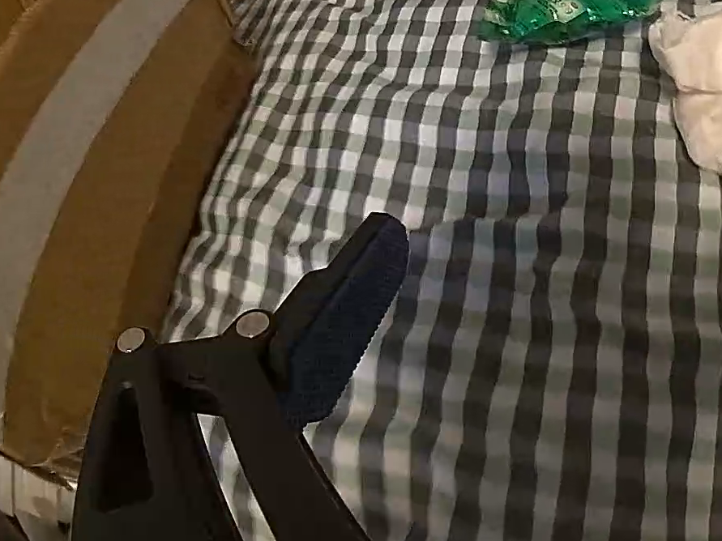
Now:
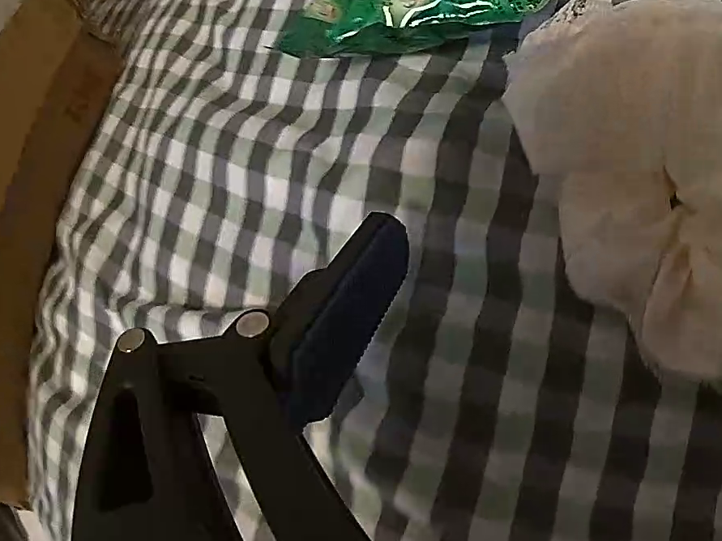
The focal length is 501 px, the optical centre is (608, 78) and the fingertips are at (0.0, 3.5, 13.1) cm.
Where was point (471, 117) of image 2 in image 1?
[612, 78]
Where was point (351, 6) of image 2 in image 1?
[517, 14]
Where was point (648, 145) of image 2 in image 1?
out of view
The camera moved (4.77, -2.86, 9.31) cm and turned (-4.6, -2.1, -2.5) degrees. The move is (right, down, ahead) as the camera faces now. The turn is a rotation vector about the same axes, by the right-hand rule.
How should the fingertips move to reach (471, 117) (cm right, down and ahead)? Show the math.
Same point in image 1: (612, 78)
Lens distortion: small
Without the rotation = (612, 78) rotated by (4.6, 2.1, 2.5) degrees = (631, 38)
Shift in x = 631 − 471 = 160 px
Pixels from centre = 631 − 608 = 23 px
Depth = (focal length × move right − pixels from centre × move ahead) ÷ shift = (501 × 4.77 − 23 × 9.31) ÷ 160 = (2389.77 − 214.13) ÷ 160 = 2175.64 ÷ 160 = 13.6 cm
Right of the camera = (x − centre x) × depth ÷ focal length = (471 − 608) × 13.6 ÷ 501 = -3.7 cm
Down from the camera = (y − centre y) × depth ÷ focal length = (117 − 78) × 13.6 ÷ 501 = 1.1 cm
Offset = (right, down, depth) − fingertips = (-3.7, 1.1, 13.6) − (0.0, 3.5, 13.1) = (-3.7, -2.4, 0.5) cm
Would the fingertips close on that exact spot? no
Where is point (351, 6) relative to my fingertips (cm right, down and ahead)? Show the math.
Same point in image 1: (517, 14)
Lens distortion: too large to triangulate
Depth ≈ 13.8 cm
Right of the camera ≈ -7.9 cm
Down from the camera ≈ -2.2 cm
Offset = (right, down, depth) − fingertips = (-7.9, -2.2, 13.8) − (0.0, 3.5, 13.1) = (-7.9, -5.7, 0.7) cm
Would the fingertips close on that exact spot? no
